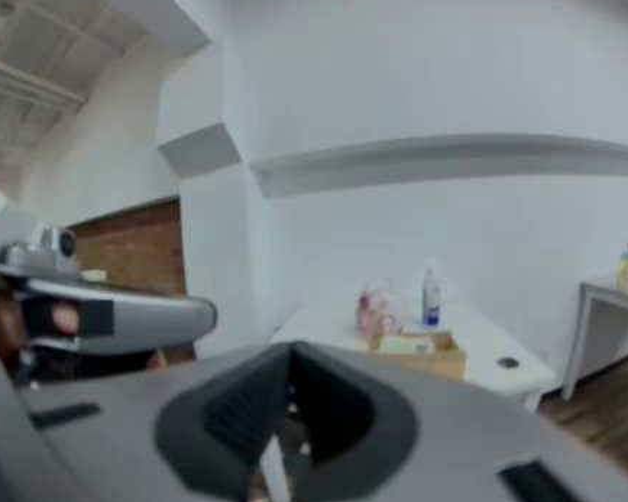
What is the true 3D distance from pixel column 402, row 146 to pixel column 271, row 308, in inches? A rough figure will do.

39 in

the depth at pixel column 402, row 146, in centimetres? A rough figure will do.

89 cm

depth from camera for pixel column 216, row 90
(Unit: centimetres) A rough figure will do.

74 cm

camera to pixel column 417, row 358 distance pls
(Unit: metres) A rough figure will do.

0.45 m

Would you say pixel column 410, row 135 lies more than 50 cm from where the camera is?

yes

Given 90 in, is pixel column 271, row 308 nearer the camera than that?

yes

